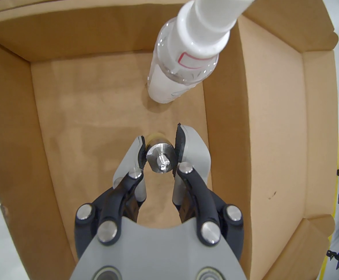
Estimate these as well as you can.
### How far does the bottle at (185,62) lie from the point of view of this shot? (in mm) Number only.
70

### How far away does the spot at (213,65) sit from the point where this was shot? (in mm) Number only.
80

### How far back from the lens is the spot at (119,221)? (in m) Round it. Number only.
0.06

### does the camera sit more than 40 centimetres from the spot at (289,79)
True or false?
false

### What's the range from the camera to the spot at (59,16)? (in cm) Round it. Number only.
9

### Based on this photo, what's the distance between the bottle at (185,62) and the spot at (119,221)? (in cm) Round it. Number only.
8

